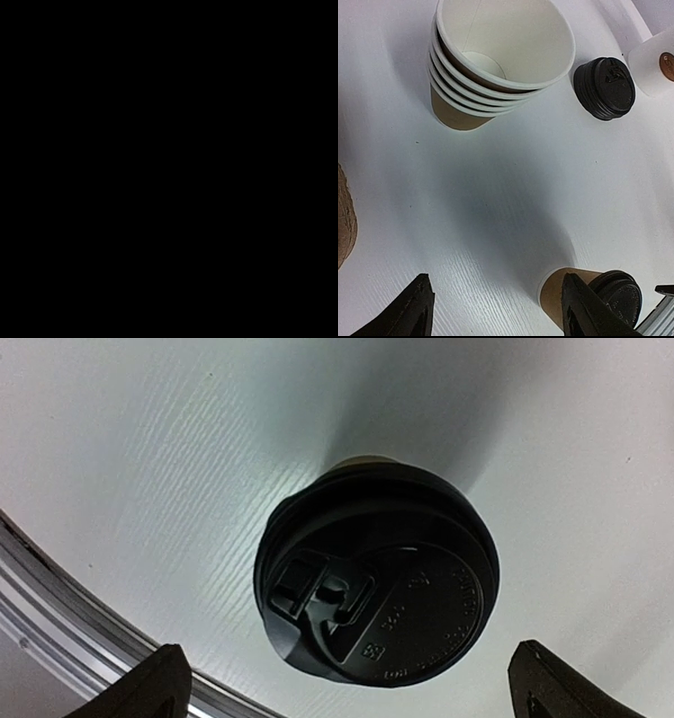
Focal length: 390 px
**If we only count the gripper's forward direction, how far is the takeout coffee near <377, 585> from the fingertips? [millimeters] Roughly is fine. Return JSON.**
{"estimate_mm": 29}

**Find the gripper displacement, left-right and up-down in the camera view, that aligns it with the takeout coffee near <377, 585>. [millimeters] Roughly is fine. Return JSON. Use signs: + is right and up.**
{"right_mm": 9, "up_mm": 5}

